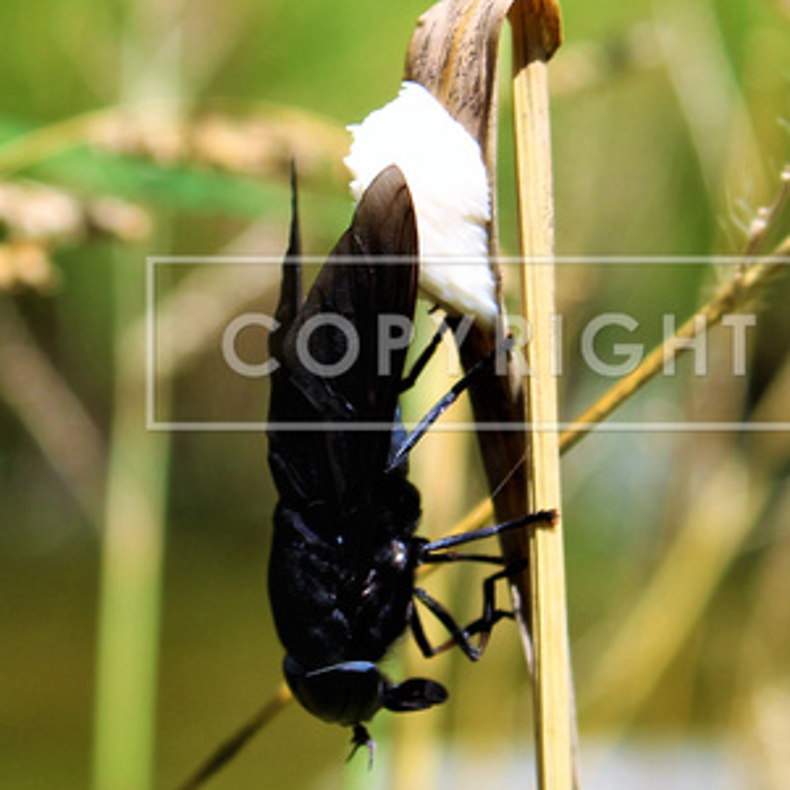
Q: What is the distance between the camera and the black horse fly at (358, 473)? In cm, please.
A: 10.3
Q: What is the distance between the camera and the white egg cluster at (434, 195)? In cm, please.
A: 8.7
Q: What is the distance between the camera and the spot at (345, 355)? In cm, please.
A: 9.8
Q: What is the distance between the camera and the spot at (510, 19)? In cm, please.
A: 8.6
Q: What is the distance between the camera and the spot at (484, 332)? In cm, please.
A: 8.9
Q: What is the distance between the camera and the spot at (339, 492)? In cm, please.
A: 10.3
